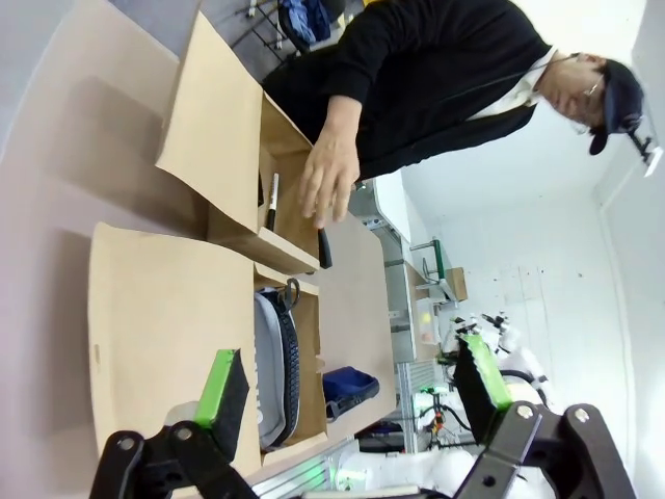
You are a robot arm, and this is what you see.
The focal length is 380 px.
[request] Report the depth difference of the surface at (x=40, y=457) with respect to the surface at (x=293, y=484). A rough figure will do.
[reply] -23 inches
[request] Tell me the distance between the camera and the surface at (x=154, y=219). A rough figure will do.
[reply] 16 inches
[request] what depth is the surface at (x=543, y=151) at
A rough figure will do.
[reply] 106 inches
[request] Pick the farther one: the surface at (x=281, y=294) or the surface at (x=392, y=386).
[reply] The surface at (x=392, y=386)
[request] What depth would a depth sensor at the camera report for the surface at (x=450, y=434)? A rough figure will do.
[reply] 89 inches
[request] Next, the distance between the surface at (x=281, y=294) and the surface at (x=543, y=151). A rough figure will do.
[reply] 117 inches
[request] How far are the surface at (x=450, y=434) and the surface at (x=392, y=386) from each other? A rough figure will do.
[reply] 58 inches
